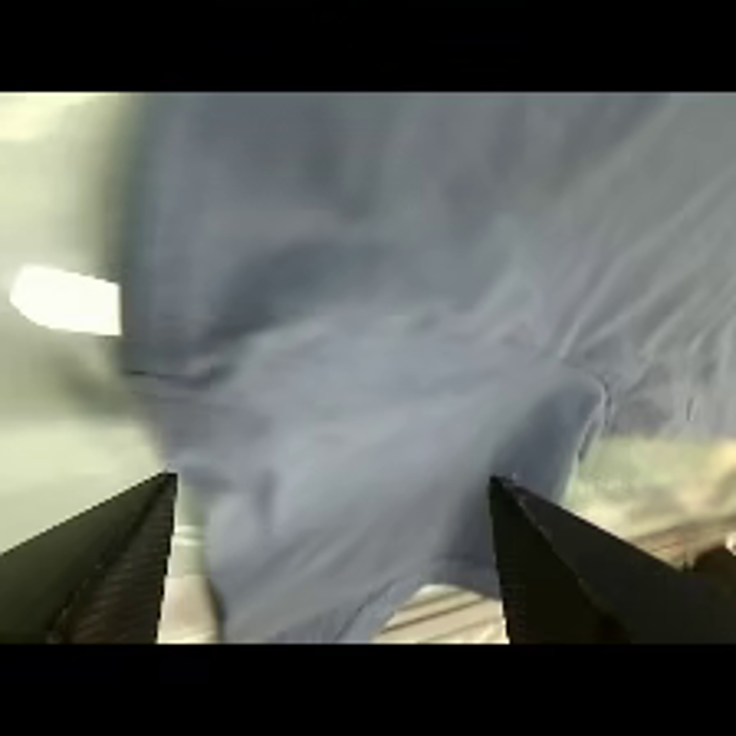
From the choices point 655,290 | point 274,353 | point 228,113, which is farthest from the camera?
point 655,290

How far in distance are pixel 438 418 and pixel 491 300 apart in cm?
5.0

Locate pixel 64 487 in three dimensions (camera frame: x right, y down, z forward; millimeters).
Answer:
(-65, 25, 183)

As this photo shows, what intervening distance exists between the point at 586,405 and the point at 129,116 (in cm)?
24.2

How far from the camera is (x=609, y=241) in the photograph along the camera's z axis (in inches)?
9.59

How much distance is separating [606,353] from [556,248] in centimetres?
8.6

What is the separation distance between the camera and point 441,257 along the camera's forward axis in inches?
7.92

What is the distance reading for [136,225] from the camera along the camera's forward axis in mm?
145

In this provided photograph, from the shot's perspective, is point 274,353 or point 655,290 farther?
point 655,290

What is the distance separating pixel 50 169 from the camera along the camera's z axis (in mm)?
129

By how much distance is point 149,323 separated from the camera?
0.533 ft

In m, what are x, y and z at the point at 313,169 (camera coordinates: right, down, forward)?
(-0.006, -0.042, 0.158)

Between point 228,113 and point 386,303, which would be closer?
point 228,113

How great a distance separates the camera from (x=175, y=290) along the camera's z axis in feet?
0.53

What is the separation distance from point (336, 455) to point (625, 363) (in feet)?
0.46

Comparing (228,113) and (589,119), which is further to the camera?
(589,119)

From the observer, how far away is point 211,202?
150 mm

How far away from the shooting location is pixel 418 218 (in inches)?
7.31

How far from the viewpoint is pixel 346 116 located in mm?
153

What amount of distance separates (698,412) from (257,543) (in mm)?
272

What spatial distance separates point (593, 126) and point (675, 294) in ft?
0.40

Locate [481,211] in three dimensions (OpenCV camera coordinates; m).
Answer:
(0.035, -0.042, 0.197)

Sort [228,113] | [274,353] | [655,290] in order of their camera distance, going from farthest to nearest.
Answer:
1. [655,290]
2. [274,353]
3. [228,113]
